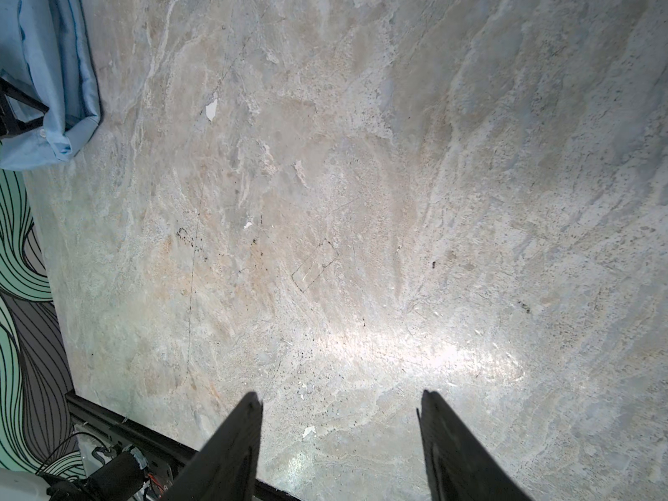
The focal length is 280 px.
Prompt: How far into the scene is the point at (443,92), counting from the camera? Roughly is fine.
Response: 18 cm

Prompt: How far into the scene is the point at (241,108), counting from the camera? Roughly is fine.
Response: 26 cm

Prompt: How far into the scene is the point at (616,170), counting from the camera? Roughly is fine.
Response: 14 cm

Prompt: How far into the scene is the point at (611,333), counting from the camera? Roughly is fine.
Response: 16 cm

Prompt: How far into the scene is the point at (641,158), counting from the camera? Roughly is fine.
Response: 14 cm

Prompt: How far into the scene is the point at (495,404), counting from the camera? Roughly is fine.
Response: 19 cm

